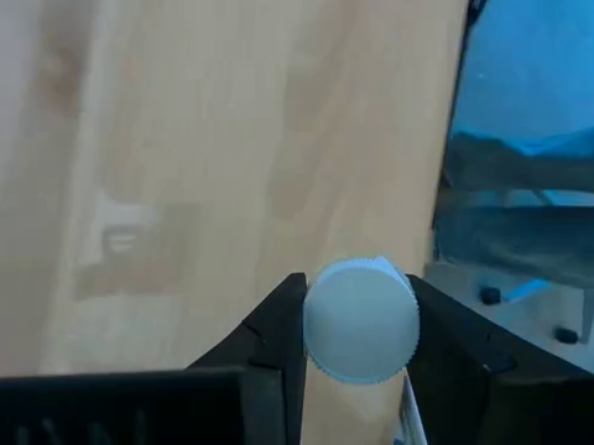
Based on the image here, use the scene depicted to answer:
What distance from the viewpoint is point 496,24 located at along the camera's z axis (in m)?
1.295

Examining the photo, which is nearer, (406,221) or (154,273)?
(154,273)

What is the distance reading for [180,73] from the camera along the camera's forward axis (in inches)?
7.98

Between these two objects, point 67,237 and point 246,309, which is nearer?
point 67,237

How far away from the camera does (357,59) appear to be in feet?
0.745

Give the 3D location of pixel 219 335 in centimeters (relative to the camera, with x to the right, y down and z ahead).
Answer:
(-4.1, 6.1, 21.6)

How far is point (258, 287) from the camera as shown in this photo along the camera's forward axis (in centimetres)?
22.0

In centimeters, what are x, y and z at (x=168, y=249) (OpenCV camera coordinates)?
(-6.5, 1.4, 20.6)

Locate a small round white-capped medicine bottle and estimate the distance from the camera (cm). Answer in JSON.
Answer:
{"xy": [360, 323], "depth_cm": 8.6}

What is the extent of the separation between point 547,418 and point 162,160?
19.3 centimetres

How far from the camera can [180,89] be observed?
0.666ft

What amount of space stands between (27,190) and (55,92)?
0.057 m

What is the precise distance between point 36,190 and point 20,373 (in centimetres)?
10.5

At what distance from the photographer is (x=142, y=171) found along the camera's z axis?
0.201 metres

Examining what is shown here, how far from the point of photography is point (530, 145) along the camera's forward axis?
910 mm

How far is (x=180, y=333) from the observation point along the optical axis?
210mm

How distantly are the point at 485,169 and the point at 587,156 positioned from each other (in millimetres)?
265

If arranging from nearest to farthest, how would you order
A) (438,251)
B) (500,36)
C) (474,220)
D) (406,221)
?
1. (406,221)
2. (474,220)
3. (438,251)
4. (500,36)
